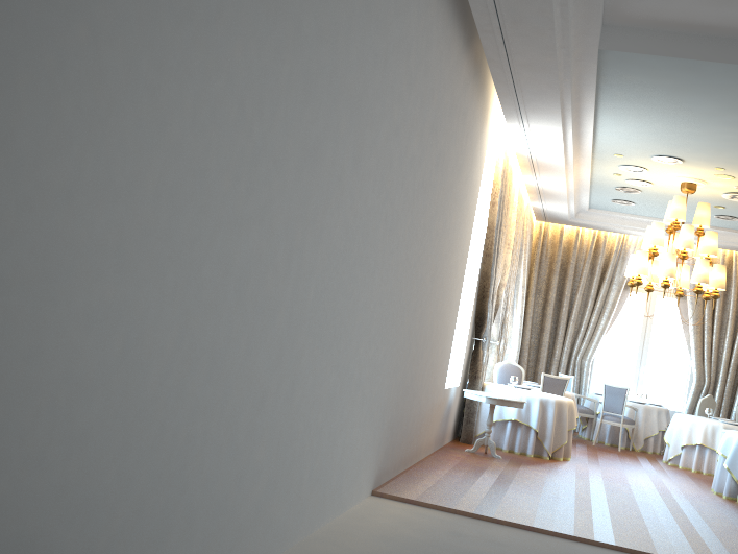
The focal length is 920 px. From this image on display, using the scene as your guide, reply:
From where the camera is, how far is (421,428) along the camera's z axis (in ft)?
32.9

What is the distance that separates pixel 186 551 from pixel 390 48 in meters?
3.45

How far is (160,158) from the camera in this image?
3.23 m

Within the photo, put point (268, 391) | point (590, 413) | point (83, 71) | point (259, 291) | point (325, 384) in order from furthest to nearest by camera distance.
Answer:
point (590, 413)
point (325, 384)
point (268, 391)
point (259, 291)
point (83, 71)

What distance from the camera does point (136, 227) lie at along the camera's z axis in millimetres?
3156

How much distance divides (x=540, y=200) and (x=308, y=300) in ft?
38.5

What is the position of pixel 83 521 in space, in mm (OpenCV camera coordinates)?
(-959, 819, 3170)

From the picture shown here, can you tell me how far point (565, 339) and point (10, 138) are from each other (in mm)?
16887

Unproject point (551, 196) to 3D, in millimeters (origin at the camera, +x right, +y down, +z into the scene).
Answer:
(3128, -1373, 15695)

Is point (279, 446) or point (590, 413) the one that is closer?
point (279, 446)

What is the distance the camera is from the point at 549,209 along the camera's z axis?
672 inches

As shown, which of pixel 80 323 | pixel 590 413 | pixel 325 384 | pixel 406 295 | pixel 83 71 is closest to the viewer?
pixel 83 71

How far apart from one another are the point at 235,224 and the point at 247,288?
39cm

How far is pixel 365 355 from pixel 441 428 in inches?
197

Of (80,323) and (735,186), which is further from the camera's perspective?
(735,186)

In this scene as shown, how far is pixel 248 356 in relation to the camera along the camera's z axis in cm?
444

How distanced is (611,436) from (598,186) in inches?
182

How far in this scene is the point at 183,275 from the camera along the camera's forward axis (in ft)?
11.8

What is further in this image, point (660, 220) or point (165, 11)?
point (660, 220)

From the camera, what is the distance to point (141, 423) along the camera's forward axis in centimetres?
346

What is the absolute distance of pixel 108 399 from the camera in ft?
10.5

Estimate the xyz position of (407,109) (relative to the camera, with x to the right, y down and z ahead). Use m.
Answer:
(0.28, -1.24, 6.80)

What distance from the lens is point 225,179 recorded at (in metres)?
3.81
